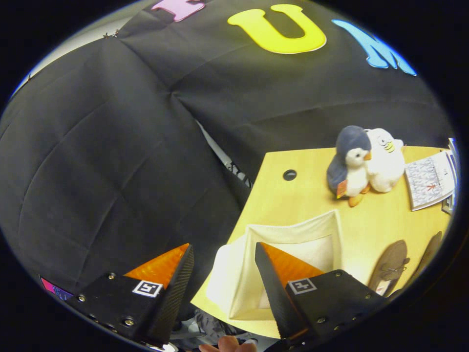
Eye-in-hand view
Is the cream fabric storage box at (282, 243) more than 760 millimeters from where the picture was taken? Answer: no
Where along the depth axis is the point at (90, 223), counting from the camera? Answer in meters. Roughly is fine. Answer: 0.42 meters
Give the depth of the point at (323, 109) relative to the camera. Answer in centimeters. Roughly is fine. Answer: 51 centimeters
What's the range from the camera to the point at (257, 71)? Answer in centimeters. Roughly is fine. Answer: 50 centimeters
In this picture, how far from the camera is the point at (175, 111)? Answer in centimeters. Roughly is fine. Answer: 72 centimeters
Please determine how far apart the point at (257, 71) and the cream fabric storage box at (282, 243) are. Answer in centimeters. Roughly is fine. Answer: 70 centimeters
